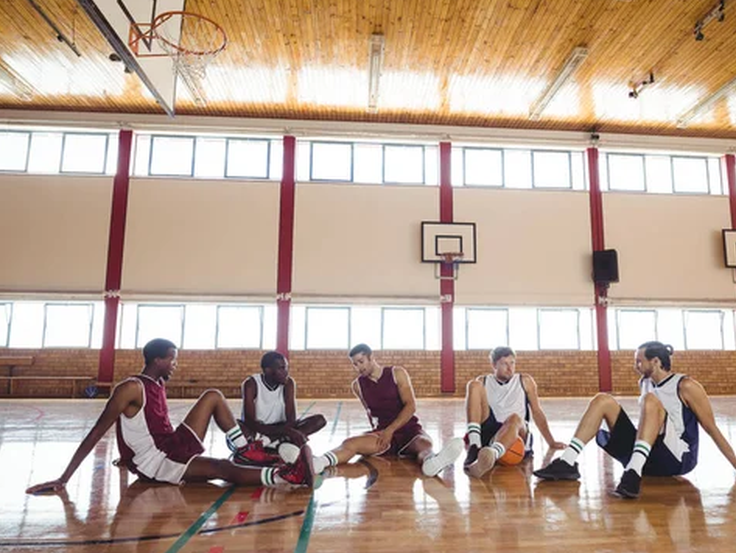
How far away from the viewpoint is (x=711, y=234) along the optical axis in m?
12.6

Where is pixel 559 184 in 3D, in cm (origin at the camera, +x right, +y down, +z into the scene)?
(477, -228, 1295)

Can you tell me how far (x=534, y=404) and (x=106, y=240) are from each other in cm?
1118

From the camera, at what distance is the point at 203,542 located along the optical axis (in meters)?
2.15

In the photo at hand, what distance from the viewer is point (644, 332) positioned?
12.5 m

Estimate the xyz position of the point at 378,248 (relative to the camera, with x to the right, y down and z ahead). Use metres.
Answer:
(0.27, -0.65, 12.44)

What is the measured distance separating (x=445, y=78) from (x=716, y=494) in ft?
30.4

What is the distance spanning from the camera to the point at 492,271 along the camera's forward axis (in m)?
12.4

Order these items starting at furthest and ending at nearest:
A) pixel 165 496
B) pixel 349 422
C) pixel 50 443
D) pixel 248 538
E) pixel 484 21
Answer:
pixel 484 21 > pixel 349 422 > pixel 50 443 > pixel 165 496 > pixel 248 538

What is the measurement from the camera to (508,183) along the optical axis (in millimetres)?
12897

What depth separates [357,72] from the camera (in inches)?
409

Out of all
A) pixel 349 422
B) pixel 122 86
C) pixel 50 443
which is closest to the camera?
pixel 50 443

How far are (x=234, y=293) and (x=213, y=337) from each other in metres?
1.17

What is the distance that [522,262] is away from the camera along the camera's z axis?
12423 mm

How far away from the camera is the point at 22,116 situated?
12.4 m

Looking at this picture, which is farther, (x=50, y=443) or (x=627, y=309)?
(x=627, y=309)

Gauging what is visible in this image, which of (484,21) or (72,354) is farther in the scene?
(72,354)

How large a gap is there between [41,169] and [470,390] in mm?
12547

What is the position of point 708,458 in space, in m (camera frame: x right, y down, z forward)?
(2.51, 1.34, 3.72)

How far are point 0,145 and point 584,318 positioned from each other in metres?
14.2

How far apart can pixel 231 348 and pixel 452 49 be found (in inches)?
309

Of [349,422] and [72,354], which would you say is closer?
[349,422]

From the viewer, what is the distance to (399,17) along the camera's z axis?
8619mm
